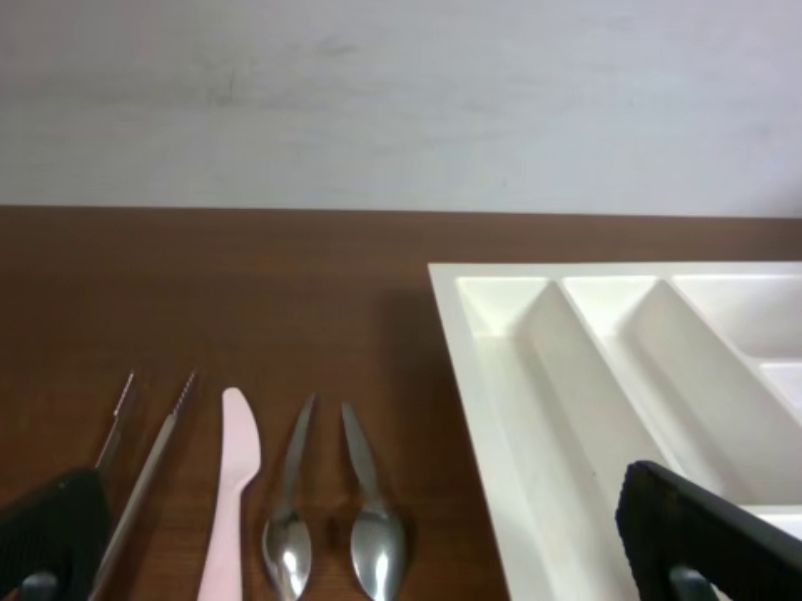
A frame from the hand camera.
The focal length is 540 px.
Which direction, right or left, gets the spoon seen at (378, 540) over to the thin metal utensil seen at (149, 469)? Left
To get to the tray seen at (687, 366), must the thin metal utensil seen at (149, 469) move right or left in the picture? Right
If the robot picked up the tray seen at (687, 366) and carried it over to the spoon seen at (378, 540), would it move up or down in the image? Down
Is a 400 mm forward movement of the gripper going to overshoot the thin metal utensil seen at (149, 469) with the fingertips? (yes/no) Yes
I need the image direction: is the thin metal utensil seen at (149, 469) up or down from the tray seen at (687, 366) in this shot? Down
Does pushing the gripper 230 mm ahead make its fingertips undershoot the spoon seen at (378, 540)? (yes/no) No
